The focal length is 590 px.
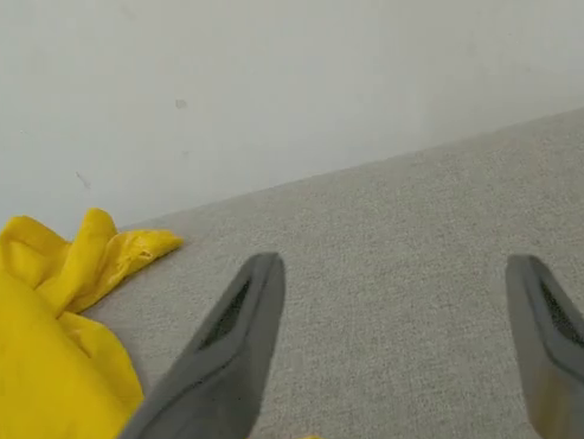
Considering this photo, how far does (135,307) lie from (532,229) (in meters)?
0.223

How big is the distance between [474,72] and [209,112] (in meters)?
0.249

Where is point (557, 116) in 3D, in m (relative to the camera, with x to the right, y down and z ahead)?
(0.197, -0.077, 0.410)

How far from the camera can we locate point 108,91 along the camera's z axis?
562mm

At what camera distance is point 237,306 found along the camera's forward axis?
0.325 ft

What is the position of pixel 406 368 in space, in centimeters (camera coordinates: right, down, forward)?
(4.8, 6.2, 24.3)

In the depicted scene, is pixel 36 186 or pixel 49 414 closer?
pixel 49 414

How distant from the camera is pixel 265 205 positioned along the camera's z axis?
42.2 centimetres

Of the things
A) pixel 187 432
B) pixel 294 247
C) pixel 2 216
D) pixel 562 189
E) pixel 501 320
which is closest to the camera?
pixel 187 432

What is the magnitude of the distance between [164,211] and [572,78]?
1.396 ft

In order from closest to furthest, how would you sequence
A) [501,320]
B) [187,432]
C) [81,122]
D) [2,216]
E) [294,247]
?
[187,432], [501,320], [294,247], [81,122], [2,216]

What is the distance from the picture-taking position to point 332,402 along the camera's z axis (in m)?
0.242

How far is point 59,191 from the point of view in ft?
2.064

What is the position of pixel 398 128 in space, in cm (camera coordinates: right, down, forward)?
(10.2, -8.7, 55.5)

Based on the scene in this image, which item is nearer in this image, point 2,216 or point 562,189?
point 562,189

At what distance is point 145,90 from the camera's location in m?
0.557

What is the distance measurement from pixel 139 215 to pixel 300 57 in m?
0.240

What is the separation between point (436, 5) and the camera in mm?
485

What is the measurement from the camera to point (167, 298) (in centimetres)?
34.9

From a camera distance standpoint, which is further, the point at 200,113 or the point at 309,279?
the point at 200,113

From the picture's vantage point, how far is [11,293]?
1.178 ft

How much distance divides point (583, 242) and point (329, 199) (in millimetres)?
174
